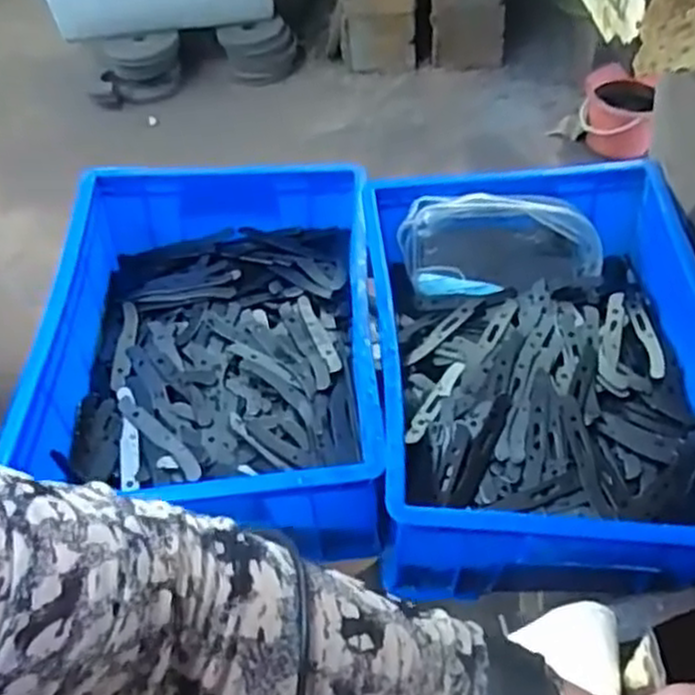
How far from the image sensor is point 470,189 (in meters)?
0.79

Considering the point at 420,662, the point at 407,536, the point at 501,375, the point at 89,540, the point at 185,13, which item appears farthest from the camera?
the point at 185,13

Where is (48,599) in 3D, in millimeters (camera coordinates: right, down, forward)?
(-92, 78, 241)

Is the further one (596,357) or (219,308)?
(219,308)

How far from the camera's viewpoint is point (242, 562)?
29.9cm

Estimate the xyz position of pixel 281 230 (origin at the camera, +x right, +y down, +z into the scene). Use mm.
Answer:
(-75, -134, 876)

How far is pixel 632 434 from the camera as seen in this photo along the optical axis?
26.37 inches

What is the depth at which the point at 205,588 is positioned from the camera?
28.6 cm

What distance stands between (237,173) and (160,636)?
0.63 meters

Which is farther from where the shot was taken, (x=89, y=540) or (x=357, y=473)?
(x=357, y=473)

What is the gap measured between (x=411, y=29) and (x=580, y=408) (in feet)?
5.84

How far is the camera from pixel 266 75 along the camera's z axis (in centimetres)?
226.7

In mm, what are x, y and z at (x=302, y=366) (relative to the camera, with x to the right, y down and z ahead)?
(-43, 18, 739)

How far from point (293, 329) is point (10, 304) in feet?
4.91

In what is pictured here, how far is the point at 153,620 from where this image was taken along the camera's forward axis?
271 millimetres

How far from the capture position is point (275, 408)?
27.95 inches

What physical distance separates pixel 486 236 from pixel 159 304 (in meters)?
0.35

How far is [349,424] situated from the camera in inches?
27.26

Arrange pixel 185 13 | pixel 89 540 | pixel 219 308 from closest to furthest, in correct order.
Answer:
1. pixel 89 540
2. pixel 219 308
3. pixel 185 13

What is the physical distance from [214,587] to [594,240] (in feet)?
2.05

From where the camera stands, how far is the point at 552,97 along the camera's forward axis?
220.3 centimetres

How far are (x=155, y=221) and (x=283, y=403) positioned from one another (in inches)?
11.48
